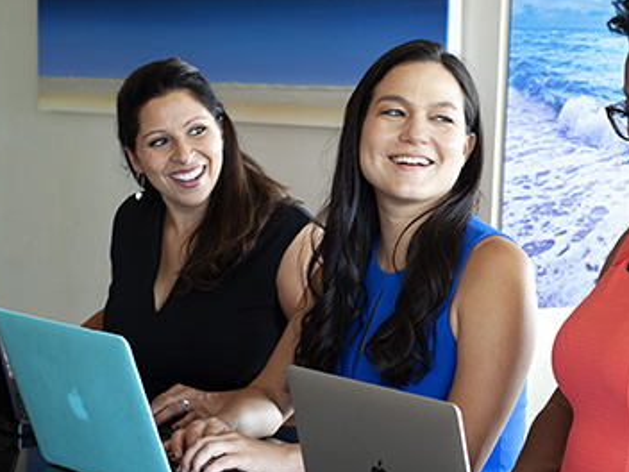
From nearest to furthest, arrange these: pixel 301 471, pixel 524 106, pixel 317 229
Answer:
pixel 301 471, pixel 317 229, pixel 524 106

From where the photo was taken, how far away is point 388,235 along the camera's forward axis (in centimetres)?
219

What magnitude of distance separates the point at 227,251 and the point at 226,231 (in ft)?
0.17

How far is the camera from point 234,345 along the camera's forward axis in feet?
8.26

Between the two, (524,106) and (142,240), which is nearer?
(142,240)

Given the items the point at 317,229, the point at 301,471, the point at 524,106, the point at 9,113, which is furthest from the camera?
the point at 9,113

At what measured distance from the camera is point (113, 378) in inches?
73.6

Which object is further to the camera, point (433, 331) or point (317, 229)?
point (317, 229)

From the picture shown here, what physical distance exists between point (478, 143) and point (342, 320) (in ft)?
1.12

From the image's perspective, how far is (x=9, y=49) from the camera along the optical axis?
5317mm

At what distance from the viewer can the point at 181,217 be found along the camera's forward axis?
8.79 feet

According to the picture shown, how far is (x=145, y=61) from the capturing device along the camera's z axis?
14.4 feet

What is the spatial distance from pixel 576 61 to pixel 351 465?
1953 millimetres

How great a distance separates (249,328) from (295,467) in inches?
20.4

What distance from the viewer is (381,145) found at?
2.13 m

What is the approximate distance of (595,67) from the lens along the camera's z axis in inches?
133

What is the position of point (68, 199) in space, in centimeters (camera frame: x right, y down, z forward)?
(-84, -13, 499)

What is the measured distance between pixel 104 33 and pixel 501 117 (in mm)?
1728

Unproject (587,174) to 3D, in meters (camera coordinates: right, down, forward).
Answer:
(0.66, -0.15, 3.42)

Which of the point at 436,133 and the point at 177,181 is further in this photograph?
the point at 177,181

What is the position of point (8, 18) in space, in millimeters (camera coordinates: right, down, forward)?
(-1123, -799, 5314)

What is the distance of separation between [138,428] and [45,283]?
3.33m

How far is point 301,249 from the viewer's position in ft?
8.33
